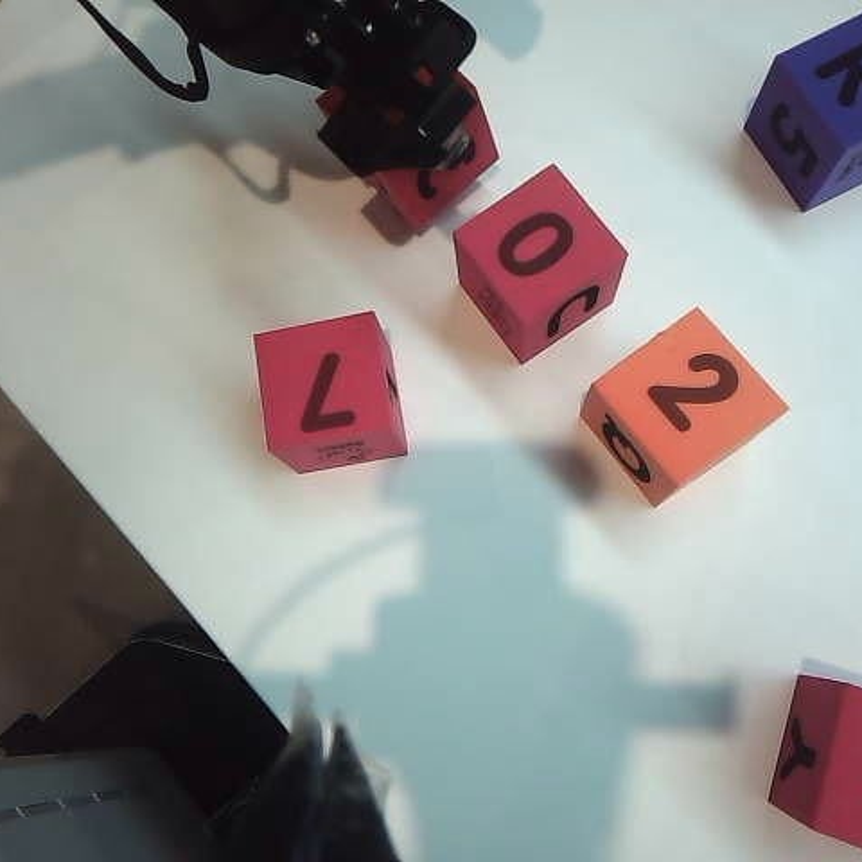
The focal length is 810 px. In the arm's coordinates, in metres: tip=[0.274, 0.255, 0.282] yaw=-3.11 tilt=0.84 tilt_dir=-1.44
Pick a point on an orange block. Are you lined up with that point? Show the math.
Orange block: at (683, 399)
Going straight down, the gripper lands at: (451, 693)
Gap right in the image: about 0.088 m
Gap up in the image: about 0.107 m
Image right, in the arm's axes = (cos(yaw), sin(yaw)) = (cos(-3.11), sin(-3.11)) = (-1.000, -0.032)
Image up, in the arm's axes = (-sin(yaw), cos(yaw)) = (0.032, -1.000)
Move = gap right * image right + gap up * image up = 0.088 * (-1.000, -0.032) + 0.107 * (0.032, -1.000) = (-0.085, -0.110) m
New position = tip + move = (0.274, 0.255) + (-0.085, -0.110) = (0.189, 0.145) m
Distance to move = sqrt((-0.085)^2 + (-0.110)^2) = 0.139 m
Lined up (within 0.02 m)? 0.139 >= 0.02, so no
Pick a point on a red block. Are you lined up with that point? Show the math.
Red block: at (539, 259)
Going straight down, the gripper lands at: (451, 693)
Gap right in the image: about 0.037 m
Gap up in the image: about 0.166 m
Image right, in the arm's axes = (cos(yaw), sin(yaw)) = (cos(-3.11), sin(-3.11)) = (-1.000, -0.032)
Image up, in the arm's axes = (-sin(yaw), cos(yaw)) = (0.032, -1.000)
Move = gap right * image right + gap up * image up = 0.037 * (-1.000, -0.032) + 0.166 * (0.032, -1.000) = (-0.032, -0.167) m
New position = tip + move = (0.274, 0.255) + (-0.032, -0.167) = (0.242, 0.088) m
Distance to move = sqrt((-0.032)^2 + (-0.167)^2) = 0.170 m
Lined up (within 0.02 m)? 0.170 >= 0.02, so no
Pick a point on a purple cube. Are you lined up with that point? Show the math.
Purple cube: at (846, 103)
Going straight down, the gripper lands at: (451, 693)
Gap right in the image: about 0.158 m
Gap up in the image: about 0.228 m
Image right, in the arm's axes = (cos(yaw), sin(yaw)) = (cos(-3.11), sin(-3.11)) = (-1.000, -0.032)
Image up, in the arm's axes = (-sin(yaw), cos(yaw)) = (0.032, -1.000)
Move = gap right * image right + gap up * image up = 0.158 * (-1.000, -0.032) + 0.228 * (0.032, -1.000) = (-0.151, -0.233) m
New position = tip + move = (0.274, 0.255) + (-0.151, -0.233) = (0.123, 0.022) m
Distance to move = sqrt((-0.151)^2 + (-0.233)^2) = 0.278 m
Lined up (within 0.02 m)? 0.278 >= 0.02, so no
